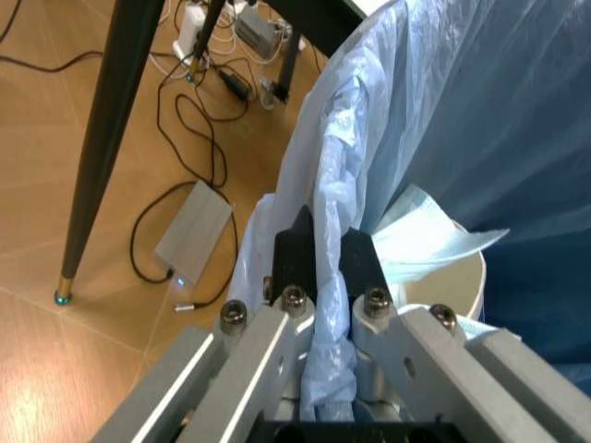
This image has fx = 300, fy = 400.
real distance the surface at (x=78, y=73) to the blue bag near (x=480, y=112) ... 1.151 metres
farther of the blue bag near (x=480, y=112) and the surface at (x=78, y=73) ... The surface at (x=78, y=73)
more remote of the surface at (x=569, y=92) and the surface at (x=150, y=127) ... The surface at (x=150, y=127)
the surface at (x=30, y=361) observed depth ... 0.627 metres
